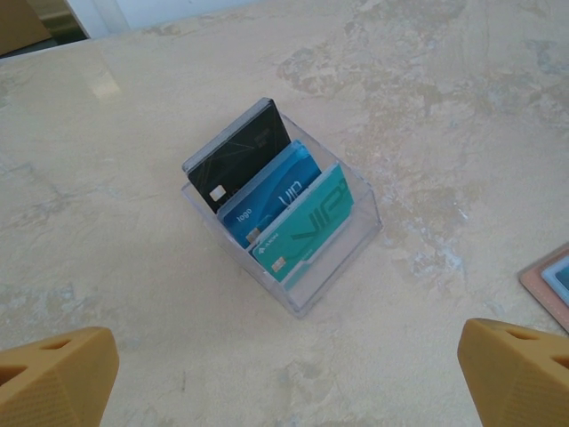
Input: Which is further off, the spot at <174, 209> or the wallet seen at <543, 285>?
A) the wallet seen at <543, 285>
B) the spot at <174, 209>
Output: B) the spot at <174, 209>
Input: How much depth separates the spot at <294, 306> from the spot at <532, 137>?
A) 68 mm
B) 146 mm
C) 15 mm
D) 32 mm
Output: A) 68 mm
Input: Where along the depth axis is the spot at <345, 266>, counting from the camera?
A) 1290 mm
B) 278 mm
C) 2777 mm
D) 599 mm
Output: B) 278 mm
